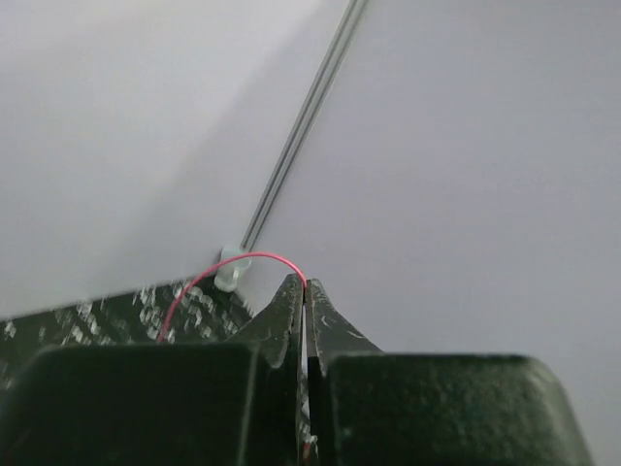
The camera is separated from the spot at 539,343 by 67 centimetres.
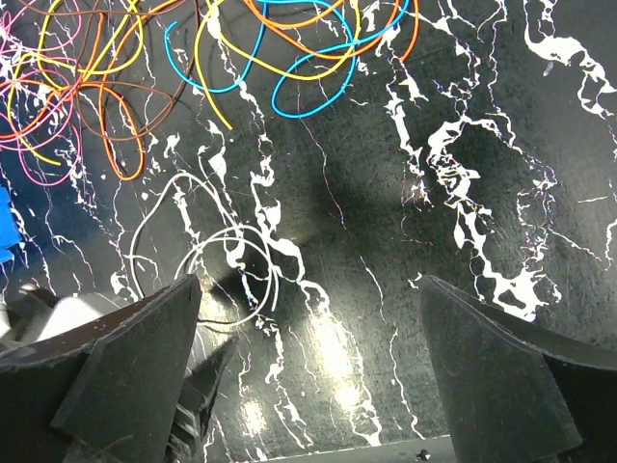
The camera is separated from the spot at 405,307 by 28 centimetres.
